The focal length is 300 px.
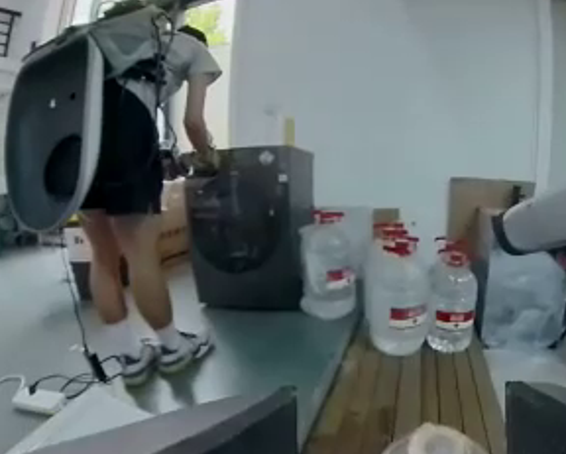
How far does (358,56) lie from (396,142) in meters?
0.69

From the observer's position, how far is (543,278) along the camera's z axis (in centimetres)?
117.7

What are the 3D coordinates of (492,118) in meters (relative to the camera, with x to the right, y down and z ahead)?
(1.342, -0.776, 1.602)

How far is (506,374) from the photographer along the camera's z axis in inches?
44.76

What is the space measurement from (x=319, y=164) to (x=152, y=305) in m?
1.52

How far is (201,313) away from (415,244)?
4.021ft

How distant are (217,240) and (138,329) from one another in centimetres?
62.7

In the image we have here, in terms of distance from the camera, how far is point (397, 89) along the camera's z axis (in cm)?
185.9

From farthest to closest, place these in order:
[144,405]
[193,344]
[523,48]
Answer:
[523,48], [193,344], [144,405]

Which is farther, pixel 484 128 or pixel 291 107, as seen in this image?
pixel 291 107

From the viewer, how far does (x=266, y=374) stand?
1122 mm

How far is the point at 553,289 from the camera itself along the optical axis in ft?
3.79

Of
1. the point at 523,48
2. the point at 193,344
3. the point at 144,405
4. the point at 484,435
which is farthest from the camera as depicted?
the point at 523,48

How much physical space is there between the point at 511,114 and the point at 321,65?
4.635ft

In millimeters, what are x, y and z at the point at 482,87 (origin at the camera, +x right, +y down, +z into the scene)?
(1264, -997, 1602)

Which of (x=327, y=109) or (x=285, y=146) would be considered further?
(x=327, y=109)

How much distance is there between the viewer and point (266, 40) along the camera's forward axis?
2235 millimetres

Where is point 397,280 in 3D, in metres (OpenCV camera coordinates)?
(0.466, 0.224, 1.162)

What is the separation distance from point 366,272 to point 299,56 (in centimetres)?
169.3

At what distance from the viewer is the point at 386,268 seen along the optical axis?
120.6cm

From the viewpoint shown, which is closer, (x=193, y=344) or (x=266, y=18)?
(x=193, y=344)

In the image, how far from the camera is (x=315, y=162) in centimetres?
219.7

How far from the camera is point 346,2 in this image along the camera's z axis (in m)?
1.92
